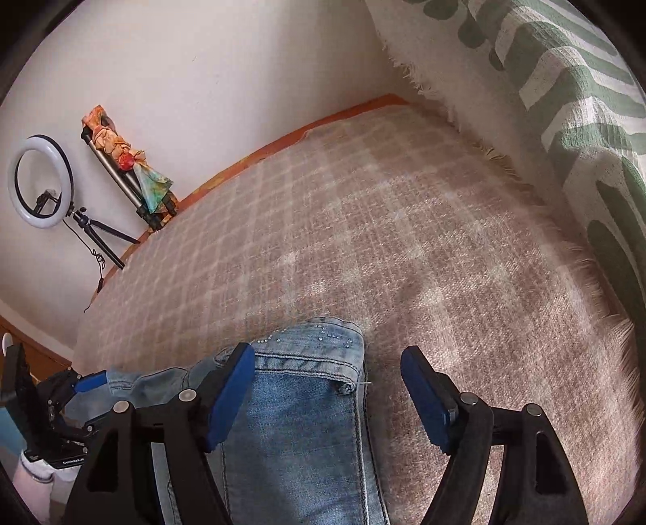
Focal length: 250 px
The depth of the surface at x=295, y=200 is 25.6 cm.
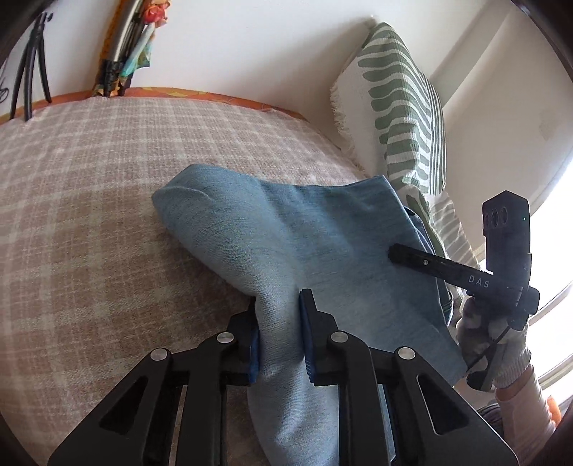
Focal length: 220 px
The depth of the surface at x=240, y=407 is 10.6 cm.
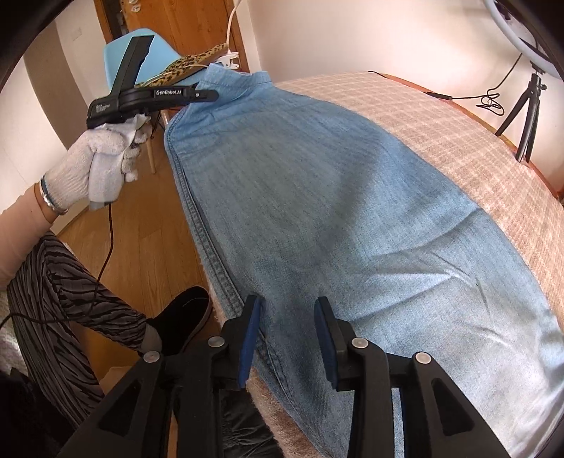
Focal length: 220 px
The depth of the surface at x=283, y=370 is 10.8 cm.
